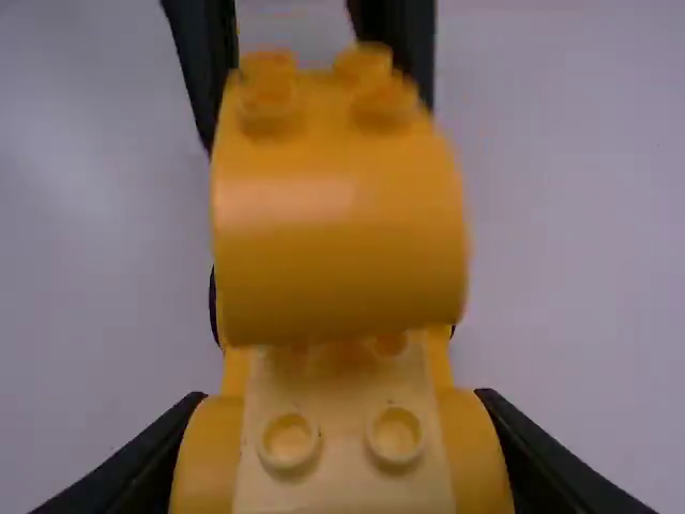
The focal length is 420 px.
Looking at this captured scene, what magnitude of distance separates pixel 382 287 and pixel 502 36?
29.8 cm

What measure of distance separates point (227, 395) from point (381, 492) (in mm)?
33

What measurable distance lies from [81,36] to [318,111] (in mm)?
307

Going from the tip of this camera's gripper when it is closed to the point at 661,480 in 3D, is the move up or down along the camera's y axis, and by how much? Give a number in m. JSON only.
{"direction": "down", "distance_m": 0.017}

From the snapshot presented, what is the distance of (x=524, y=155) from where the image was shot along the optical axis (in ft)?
0.624

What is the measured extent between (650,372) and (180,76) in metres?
0.260

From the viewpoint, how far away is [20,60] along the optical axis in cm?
25.6

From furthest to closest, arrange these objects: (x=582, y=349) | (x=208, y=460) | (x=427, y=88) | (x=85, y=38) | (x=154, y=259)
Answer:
(x=85, y=38), (x=154, y=259), (x=582, y=349), (x=427, y=88), (x=208, y=460)

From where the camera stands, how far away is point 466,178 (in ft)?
0.584

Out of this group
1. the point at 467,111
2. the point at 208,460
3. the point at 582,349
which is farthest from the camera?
the point at 467,111

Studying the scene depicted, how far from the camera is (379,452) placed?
6.0 centimetres

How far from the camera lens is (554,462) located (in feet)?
0.202

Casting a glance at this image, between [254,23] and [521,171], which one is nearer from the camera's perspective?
[521,171]

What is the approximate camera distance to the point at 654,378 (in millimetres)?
117

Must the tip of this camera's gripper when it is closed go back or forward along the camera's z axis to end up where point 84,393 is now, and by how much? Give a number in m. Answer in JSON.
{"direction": "forward", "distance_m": 0.018}

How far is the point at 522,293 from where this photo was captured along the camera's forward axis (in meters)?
0.137

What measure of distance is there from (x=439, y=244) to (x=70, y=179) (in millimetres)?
179

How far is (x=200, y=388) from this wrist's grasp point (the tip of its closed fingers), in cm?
4.4

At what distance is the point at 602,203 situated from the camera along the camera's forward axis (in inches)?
6.60

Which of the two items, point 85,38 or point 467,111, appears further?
point 85,38

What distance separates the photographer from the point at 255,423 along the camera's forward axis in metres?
0.065

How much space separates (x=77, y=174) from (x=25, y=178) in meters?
0.021

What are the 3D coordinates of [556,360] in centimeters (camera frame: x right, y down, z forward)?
(6.1, 2.8, 12.0)

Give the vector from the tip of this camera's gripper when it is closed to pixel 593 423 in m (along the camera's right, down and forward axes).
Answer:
(0.064, 0.007, 0.013)

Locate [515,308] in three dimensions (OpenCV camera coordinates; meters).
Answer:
(0.054, 0.015, 0.133)

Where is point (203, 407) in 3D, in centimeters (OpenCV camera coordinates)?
(-2.4, 2.5, 7.3)

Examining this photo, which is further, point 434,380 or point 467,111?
point 467,111
